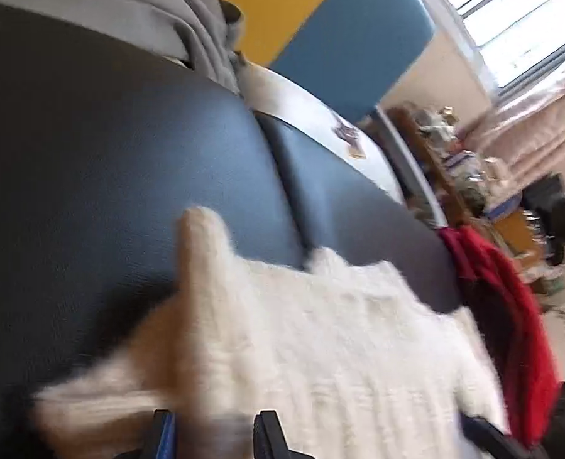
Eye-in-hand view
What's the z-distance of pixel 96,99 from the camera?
25.5 cm
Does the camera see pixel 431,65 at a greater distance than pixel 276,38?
yes
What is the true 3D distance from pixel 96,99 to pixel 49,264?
15.3 cm
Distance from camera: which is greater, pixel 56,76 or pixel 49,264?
pixel 56,76
